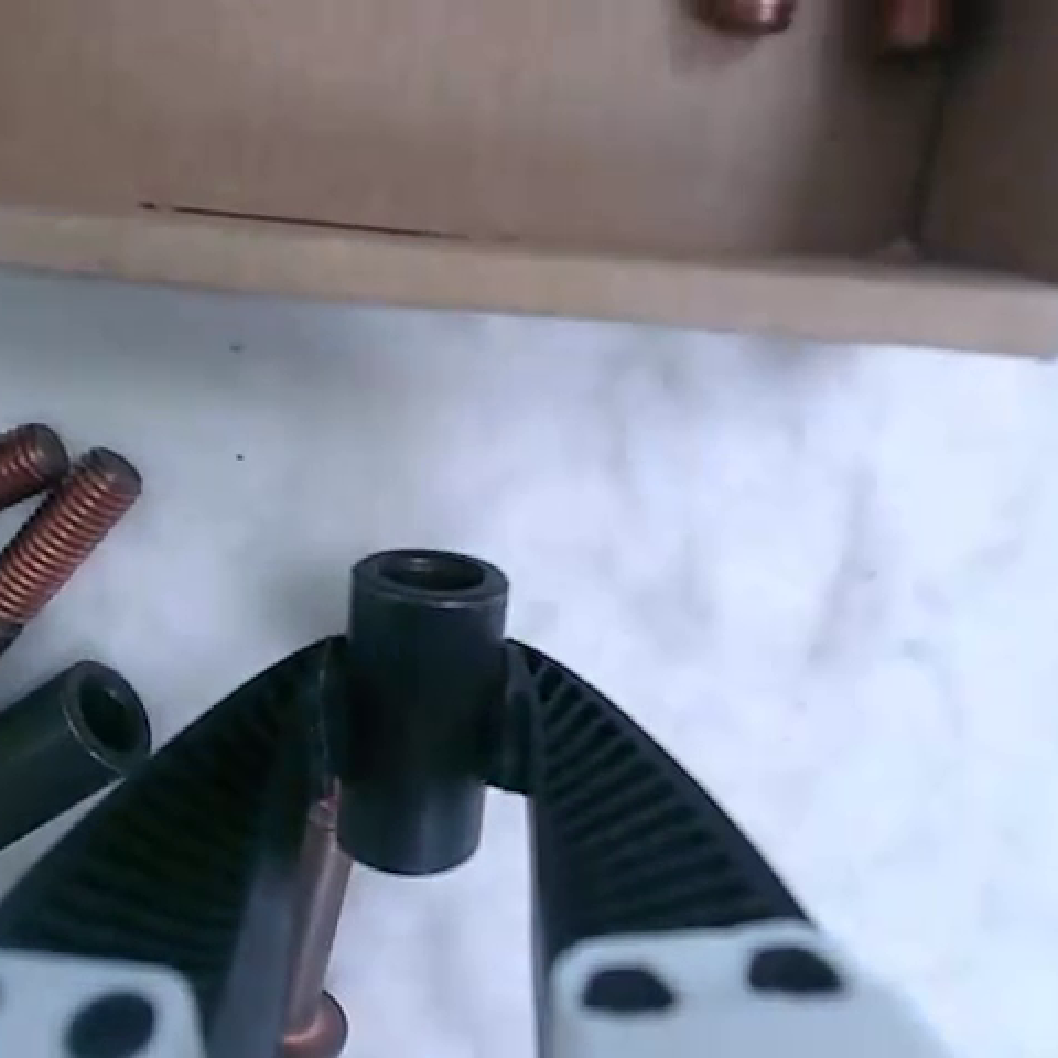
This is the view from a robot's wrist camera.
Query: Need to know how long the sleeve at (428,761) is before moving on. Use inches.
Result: 1.6 inches
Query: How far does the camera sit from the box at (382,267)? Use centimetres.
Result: 9.0 centimetres
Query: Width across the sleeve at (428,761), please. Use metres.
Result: 0.019 metres
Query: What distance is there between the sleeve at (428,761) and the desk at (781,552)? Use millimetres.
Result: 57 millimetres
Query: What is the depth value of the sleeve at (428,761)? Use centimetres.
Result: 12.0 centimetres
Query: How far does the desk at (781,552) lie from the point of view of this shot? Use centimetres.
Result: 13.7 centimetres
